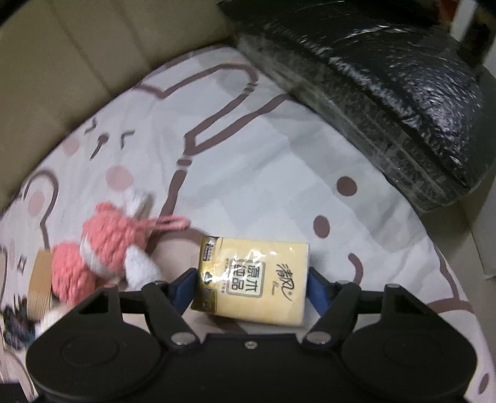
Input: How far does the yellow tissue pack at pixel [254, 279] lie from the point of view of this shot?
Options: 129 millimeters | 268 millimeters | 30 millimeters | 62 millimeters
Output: 129 millimeters
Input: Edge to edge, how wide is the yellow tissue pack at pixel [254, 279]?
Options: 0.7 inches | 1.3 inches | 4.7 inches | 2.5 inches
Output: 2.5 inches
